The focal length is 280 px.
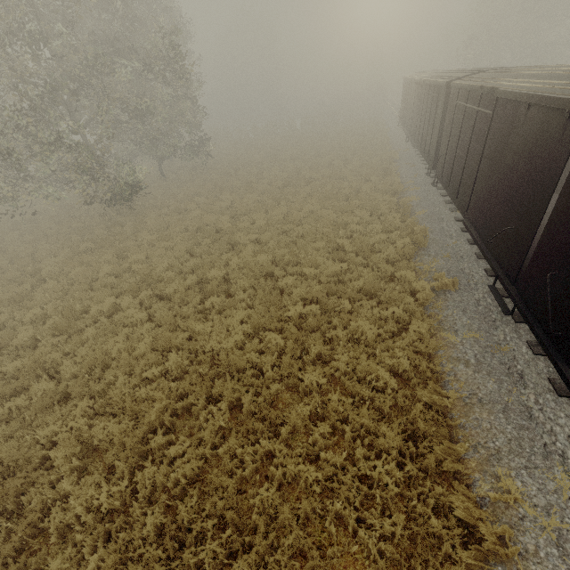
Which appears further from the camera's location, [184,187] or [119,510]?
[184,187]

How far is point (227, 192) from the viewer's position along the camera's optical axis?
65.9 feet

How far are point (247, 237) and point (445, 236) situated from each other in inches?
333

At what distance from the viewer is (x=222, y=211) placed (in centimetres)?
1695

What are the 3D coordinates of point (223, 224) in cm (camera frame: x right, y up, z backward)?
(-329, 319, -1513)

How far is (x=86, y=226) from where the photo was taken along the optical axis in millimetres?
17422

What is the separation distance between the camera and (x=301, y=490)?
516 cm

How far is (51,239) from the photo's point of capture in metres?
16.4

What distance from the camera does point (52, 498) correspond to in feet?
18.0

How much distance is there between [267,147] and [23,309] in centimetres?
2916

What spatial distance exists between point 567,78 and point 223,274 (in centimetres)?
1048

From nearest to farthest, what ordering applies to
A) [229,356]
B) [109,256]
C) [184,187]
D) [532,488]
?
[532,488] → [229,356] → [109,256] → [184,187]

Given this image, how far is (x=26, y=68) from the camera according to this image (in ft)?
41.7

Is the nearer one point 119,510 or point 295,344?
point 119,510

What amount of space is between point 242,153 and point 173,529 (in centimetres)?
3141

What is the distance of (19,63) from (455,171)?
18.4 meters

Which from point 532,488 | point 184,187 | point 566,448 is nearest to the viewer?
point 532,488

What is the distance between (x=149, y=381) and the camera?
25.0 ft

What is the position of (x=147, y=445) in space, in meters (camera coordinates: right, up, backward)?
(-2.86, -3.34, -5.93)

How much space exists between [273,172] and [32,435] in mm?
21338

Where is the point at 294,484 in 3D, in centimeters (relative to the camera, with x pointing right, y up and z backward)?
(18, -376, -539)

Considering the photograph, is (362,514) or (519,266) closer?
(362,514)

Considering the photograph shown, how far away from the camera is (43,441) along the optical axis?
638cm
